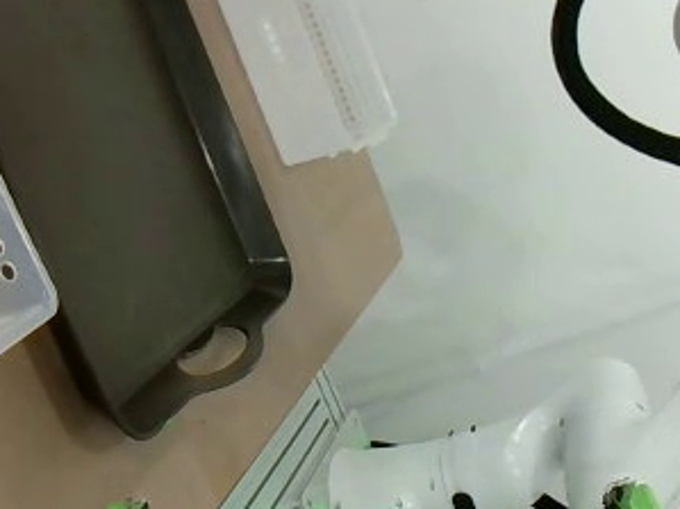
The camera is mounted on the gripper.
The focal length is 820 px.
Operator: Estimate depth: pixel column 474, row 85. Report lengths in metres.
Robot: ~1.694m.
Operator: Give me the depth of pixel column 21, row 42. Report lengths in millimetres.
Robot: ~473mm.
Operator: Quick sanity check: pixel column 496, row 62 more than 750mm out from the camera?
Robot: Yes.
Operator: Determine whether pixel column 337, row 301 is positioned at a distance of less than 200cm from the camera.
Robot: Yes.
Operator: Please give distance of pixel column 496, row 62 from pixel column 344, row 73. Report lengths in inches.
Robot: ~32.0in.
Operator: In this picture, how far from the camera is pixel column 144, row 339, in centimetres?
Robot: ~50.2cm.
